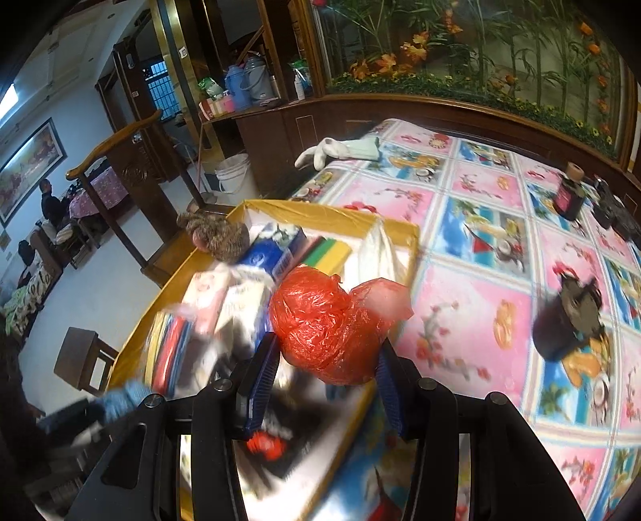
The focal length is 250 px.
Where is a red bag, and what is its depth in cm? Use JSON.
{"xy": [330, 332], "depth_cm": 10.6}
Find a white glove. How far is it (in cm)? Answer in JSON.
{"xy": [357, 149], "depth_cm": 40.5}
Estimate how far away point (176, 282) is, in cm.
24.2
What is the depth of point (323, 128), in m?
1.302
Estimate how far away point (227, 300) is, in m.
0.230
